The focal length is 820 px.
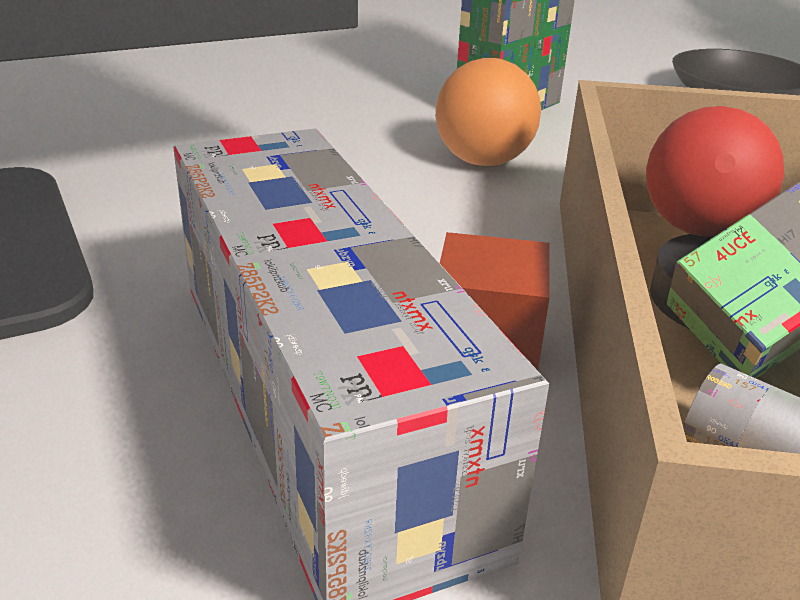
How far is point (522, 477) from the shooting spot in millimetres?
243

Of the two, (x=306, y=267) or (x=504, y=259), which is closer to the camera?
(x=306, y=267)

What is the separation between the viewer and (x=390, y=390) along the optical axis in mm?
220

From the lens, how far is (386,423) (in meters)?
0.209

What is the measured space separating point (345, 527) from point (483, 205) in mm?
296

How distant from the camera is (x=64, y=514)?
277 millimetres

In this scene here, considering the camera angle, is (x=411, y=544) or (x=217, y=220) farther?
(x=217, y=220)

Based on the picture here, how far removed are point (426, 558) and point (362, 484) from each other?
4.4 centimetres

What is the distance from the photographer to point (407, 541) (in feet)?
0.776

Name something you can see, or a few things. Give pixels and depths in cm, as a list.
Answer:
- ball (488, 111): 49.1 cm
- box (358, 371): 22.6 cm

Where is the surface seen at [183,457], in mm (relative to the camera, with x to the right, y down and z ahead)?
(-79, 58, 302)

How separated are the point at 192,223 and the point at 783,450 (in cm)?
24.1

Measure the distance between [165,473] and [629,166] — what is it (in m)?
0.307

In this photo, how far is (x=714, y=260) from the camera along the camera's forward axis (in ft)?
1.079

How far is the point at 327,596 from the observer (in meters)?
0.235

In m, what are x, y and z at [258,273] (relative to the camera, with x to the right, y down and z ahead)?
(-0.046, -0.009, 0.268)

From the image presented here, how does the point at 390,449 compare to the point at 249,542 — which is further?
the point at 249,542

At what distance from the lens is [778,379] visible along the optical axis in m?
0.349
